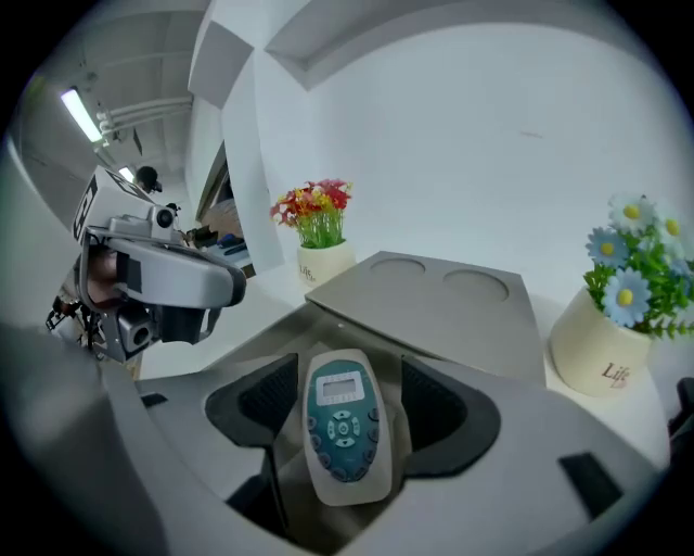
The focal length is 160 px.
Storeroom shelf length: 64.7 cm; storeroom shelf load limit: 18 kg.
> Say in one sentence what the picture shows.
The picture shows a wide-angle view of a gripper's black fingers on either side of a small teal-faced device with buttons, with potted flowers in the background.
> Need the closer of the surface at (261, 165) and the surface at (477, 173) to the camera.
The surface at (477, 173).
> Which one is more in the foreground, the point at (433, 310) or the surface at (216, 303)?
The surface at (216, 303).
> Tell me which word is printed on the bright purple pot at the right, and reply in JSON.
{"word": "Life", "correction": "The pot at the right is cream, not bright purple."}
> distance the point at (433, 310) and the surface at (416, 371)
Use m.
About 0.095 m.
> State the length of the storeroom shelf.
The storeroom shelf is 64.7 cm long.
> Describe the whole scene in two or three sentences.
A gripper with black ridged fingers is positioned around a pale handheld device with a teal face, a small screen and several buttons. Behind it are a grey panel with two round recesses and two cream pots of flowers, set against a white wall. On the left, another grey and white gripper-like device is visible, with a ceiling light above it.
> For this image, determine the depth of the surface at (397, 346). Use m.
About 0.132 m.
